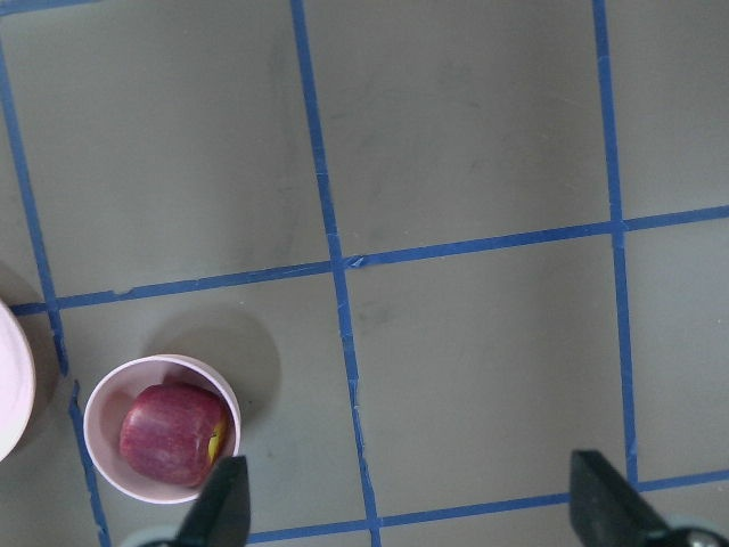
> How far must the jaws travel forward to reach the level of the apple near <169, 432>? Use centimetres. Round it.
22 cm
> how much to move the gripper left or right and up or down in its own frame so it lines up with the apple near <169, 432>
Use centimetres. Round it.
Left by 16 cm, down by 8 cm
